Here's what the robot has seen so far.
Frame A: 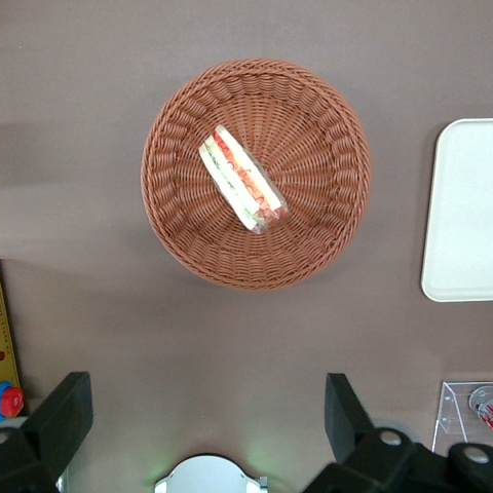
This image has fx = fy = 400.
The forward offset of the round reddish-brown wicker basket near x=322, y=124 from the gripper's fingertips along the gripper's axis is 39cm.
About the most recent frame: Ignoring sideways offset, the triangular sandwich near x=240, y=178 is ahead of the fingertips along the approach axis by 32cm.
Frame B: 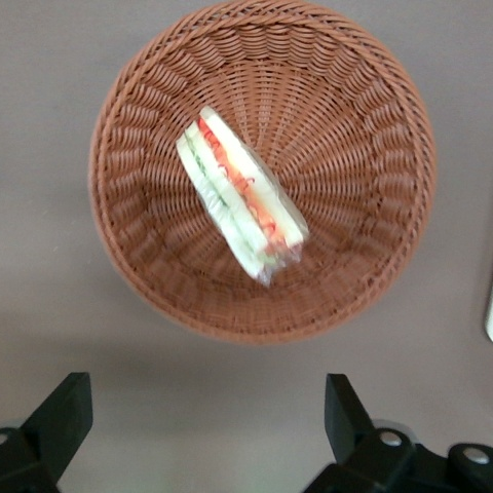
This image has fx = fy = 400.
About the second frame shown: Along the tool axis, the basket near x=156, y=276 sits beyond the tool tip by 22cm.
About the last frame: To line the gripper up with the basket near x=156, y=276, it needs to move 7cm to the left.
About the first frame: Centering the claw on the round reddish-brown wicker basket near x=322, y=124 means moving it 12cm to the right and 16cm up.
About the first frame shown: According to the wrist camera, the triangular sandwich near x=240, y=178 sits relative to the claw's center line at 9cm up.
